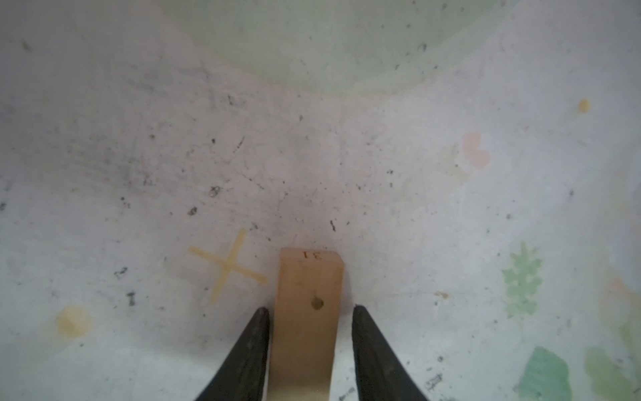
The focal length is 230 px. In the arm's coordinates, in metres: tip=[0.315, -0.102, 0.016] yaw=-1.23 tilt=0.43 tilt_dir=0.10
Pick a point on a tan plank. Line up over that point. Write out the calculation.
Tan plank: at (310, 277)
Where the gripper would land: (310, 323)
Offset right in the image ~ -0.001 m
Offset up in the image ~ 0.022 m
Image right, in the arm's axes = (cos(yaw), sin(yaw)) = (cos(-1.23), sin(-1.23)) = (0.334, -0.942)
Image up, in the arm's axes = (-sin(yaw), cos(yaw)) = (0.942, 0.334)
Move = offset right * image right + offset up * image up = -0.001 * (0.334, -0.942) + 0.022 * (0.942, 0.334) = (0.020, 0.008) m
Target = tip + move = (0.315, -0.102) + (0.020, 0.008) = (0.335, -0.094) m
Length of the move = sqrt(0.020**2 + 0.008**2) = 0.022 m
Already lined up (within 0.02 m)? 0.022 >= 0.02, so no
